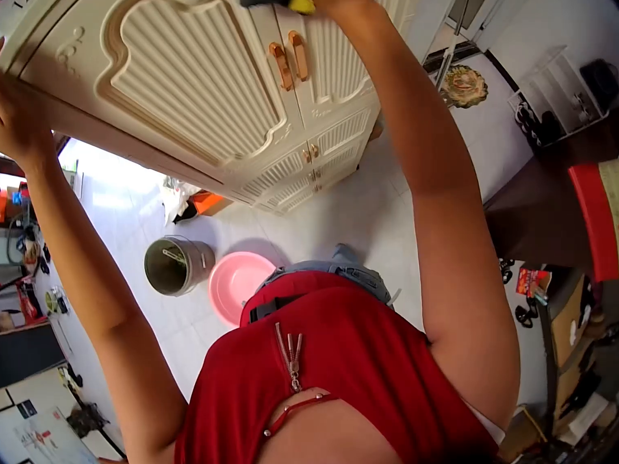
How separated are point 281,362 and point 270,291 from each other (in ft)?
0.610

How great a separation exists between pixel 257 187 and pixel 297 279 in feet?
1.306

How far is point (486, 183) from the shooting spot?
1.282 m

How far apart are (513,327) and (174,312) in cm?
179.0

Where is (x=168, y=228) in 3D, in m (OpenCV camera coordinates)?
(-0.938, -0.018, 1.478)

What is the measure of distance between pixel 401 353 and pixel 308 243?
1.237 m

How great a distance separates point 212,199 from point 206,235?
289 mm

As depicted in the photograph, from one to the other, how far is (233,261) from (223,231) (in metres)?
0.209

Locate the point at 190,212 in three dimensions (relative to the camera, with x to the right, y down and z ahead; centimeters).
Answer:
(-73.0, -11.5, 140.7)

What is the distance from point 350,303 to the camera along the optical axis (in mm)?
285

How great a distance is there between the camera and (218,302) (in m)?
1.337

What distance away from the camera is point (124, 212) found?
4.966 feet

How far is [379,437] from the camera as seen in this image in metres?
0.136

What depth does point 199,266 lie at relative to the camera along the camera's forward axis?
1.228 m

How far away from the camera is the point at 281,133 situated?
484 mm

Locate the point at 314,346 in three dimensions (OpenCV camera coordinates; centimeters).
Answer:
(0.6, 12.2, 24.6)

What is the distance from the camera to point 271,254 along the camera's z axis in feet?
4.772

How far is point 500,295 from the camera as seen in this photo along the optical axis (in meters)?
0.174
